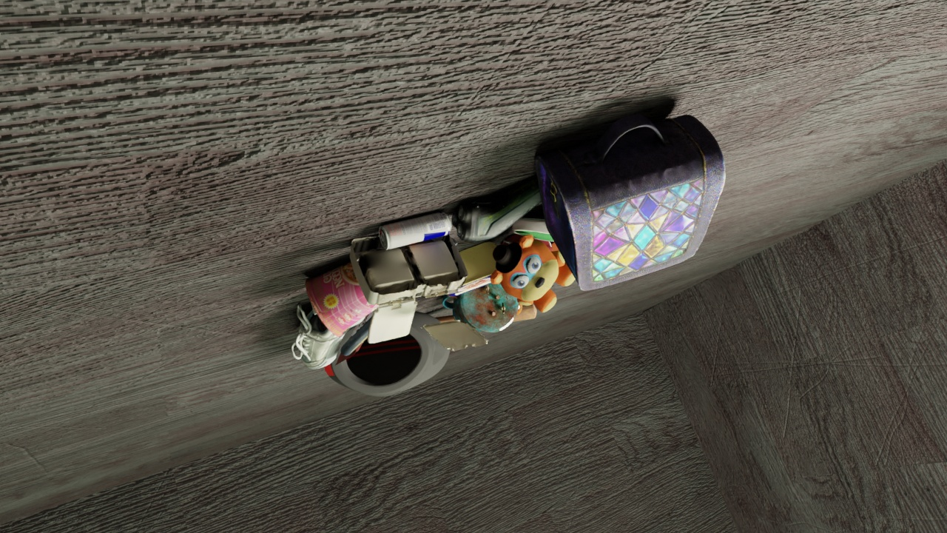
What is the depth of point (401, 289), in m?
1.088
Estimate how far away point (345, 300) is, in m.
0.932
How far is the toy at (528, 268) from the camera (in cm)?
112.9
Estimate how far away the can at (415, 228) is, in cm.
90.5
